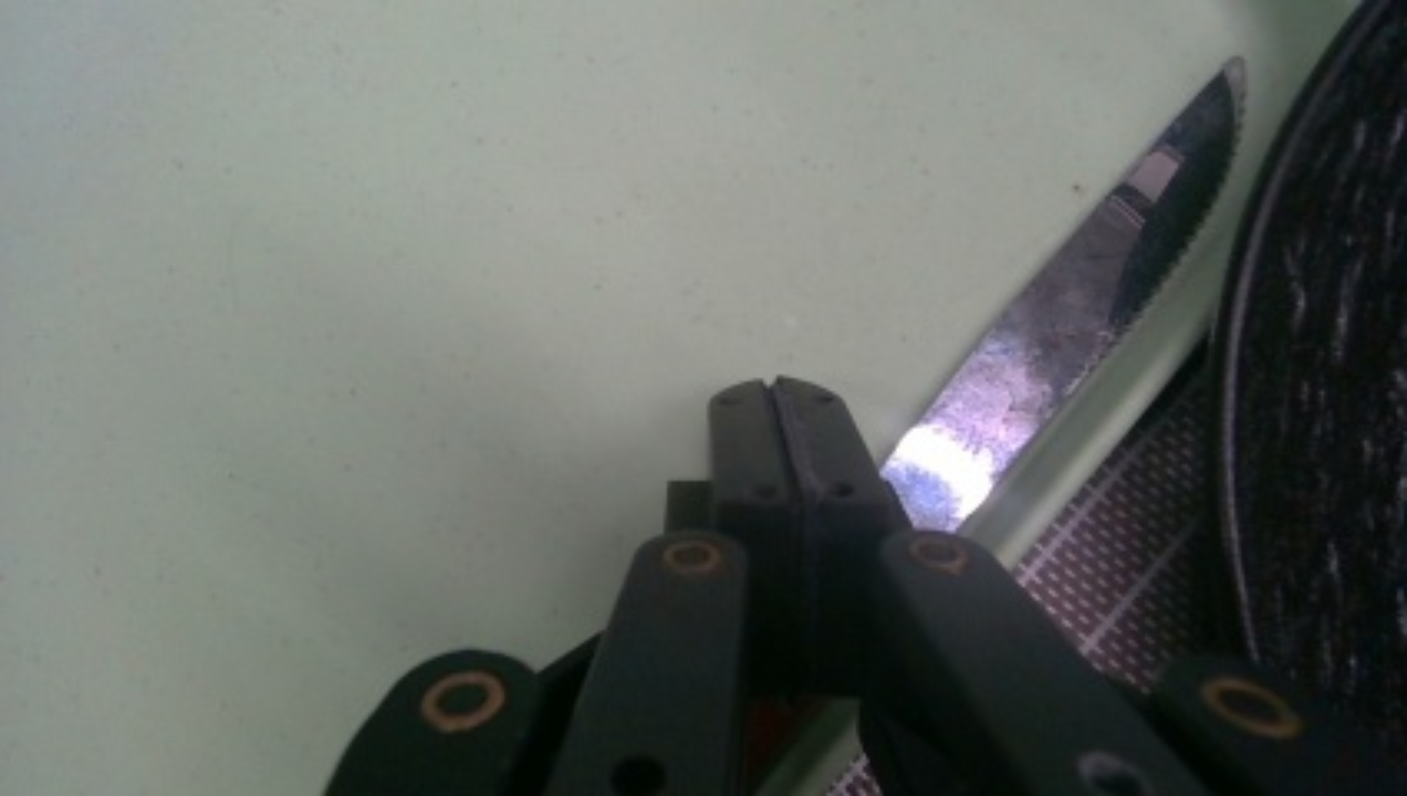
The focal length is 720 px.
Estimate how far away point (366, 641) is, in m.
0.116
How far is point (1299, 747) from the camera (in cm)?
5.0
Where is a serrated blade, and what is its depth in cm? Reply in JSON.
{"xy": [1056, 330], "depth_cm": 10.9}
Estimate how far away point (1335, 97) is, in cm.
8.9
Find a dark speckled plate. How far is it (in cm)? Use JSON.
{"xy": [1312, 330], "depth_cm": 8.9}
